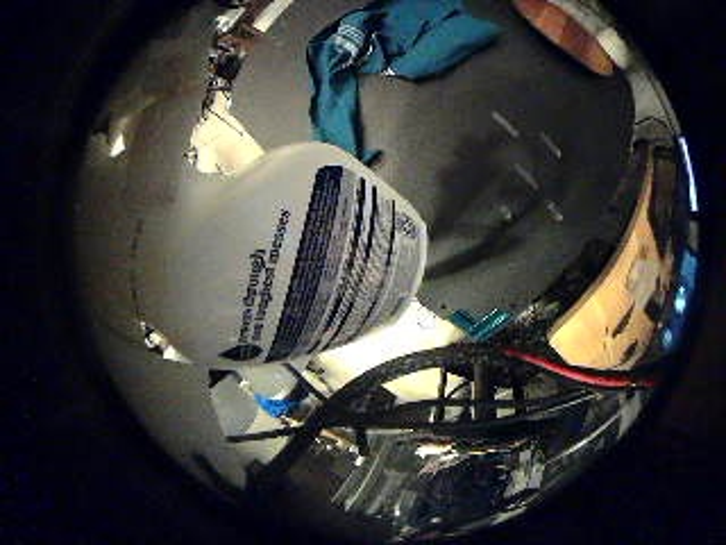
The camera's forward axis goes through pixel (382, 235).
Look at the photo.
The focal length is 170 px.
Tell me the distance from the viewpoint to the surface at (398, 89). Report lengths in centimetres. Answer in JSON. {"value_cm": 23.5}
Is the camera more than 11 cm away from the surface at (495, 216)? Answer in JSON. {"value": true}
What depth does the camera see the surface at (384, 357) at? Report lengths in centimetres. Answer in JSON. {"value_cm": 146.8}
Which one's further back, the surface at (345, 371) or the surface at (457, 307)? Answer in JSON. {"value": "surface at (345, 371)"}
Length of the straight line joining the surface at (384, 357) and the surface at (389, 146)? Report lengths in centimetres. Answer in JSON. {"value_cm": 186.7}
